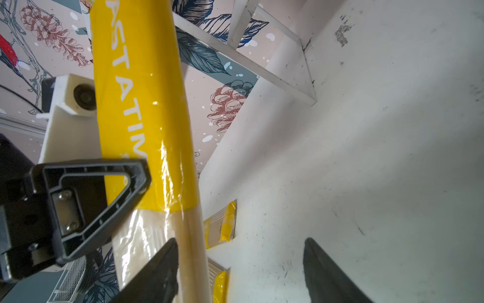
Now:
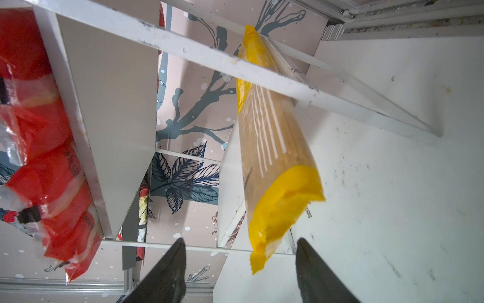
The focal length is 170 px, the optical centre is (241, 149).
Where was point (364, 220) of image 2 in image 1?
out of view
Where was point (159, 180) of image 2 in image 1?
hidden
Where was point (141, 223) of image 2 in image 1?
hidden
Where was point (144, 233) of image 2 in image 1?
hidden
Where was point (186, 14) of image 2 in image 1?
out of view
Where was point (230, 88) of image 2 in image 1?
out of view
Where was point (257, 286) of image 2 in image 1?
[250, 148]
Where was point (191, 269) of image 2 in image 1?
hidden
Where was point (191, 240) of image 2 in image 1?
hidden
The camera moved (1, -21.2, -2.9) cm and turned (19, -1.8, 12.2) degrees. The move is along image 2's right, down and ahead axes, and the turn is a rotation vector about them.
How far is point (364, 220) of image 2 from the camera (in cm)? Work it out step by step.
In image 1: out of view, so can't triangulate
Depth ≈ 22.9 cm
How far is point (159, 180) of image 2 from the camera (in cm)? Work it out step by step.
In image 1: hidden, so can't triangulate
Depth ≈ 60.6 cm
